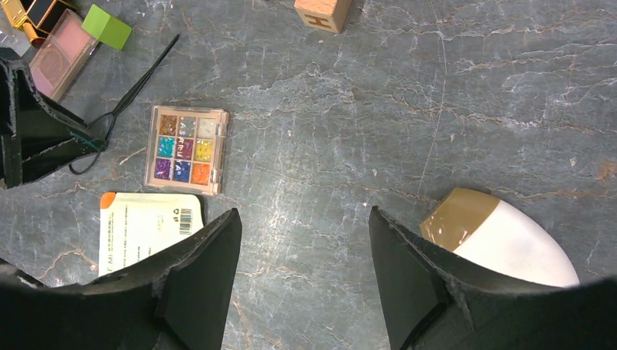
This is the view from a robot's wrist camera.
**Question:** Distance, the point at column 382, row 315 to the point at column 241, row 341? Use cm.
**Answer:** 11.9 centimetres

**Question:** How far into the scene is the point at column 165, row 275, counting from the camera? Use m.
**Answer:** 0.076 metres

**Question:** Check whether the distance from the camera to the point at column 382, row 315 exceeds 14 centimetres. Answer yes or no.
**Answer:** Yes

